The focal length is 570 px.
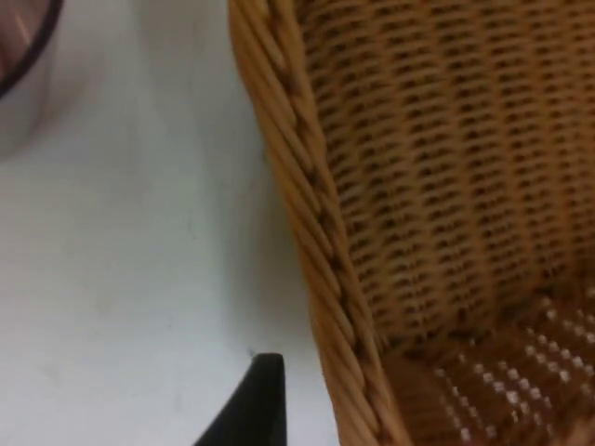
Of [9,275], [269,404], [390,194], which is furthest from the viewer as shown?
[390,194]

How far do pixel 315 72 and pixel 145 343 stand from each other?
0.109 metres

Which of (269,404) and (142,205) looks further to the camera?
(142,205)

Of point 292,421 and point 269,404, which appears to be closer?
point 269,404

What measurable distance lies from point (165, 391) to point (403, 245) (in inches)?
3.93

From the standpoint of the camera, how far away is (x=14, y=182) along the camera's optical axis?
0.169 metres

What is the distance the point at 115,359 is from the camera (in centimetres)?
18.1

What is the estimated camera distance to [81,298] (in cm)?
17.7

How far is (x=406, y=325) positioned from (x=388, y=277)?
2.1 centimetres

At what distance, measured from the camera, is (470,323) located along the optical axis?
228mm

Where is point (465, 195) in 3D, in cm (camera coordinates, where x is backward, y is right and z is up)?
(-22.7, 6.5, 1.5)

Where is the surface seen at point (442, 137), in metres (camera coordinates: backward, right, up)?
(-0.222, 0.055, 0.037)

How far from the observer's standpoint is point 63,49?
17.3cm

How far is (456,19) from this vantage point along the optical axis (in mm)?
221

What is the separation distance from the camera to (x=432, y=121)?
22.0 cm

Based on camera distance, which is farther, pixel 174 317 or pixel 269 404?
pixel 174 317

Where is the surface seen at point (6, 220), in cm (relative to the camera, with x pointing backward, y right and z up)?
(-16.9, -8.6, 0.4)

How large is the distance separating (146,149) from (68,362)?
71 mm

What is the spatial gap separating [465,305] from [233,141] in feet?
0.366

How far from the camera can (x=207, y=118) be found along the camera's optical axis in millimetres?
193

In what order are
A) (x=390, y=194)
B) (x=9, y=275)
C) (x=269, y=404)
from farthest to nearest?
(x=390, y=194), (x=9, y=275), (x=269, y=404)

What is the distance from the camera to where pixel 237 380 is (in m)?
0.197

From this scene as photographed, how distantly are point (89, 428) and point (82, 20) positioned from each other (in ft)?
0.412
